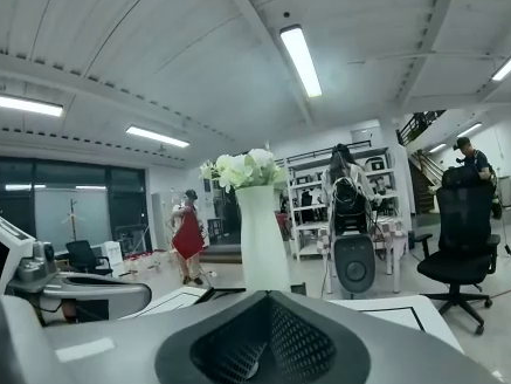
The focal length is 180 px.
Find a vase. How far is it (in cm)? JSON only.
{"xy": [263, 251], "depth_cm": 30.9}
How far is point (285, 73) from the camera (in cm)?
189.5
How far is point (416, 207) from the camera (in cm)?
414.5
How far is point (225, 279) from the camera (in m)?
2.858
